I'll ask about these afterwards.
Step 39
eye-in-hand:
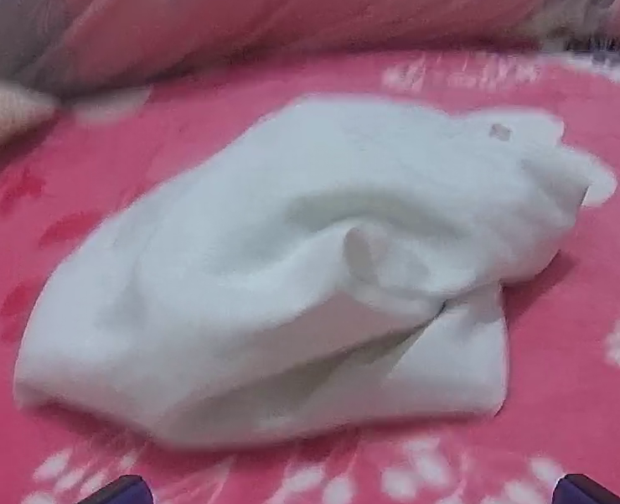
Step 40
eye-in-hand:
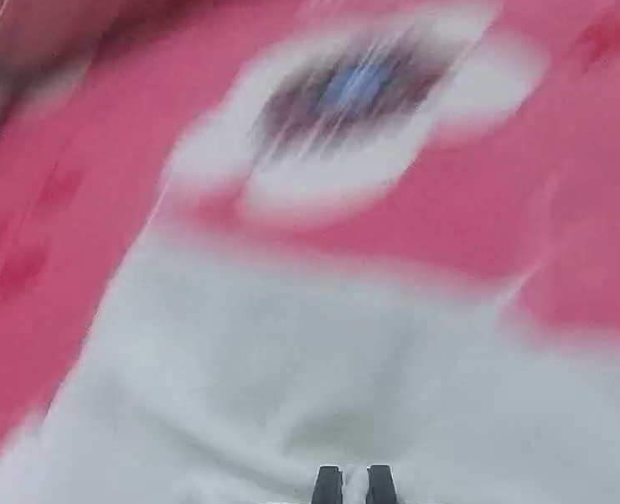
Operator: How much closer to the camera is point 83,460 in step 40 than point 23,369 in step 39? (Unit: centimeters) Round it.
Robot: 4 cm
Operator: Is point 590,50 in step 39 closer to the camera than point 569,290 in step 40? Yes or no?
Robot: no
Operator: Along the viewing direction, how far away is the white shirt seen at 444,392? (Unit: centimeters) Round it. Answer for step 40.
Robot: 20 cm
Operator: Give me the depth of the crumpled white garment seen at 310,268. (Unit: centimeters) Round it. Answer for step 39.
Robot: 22 cm
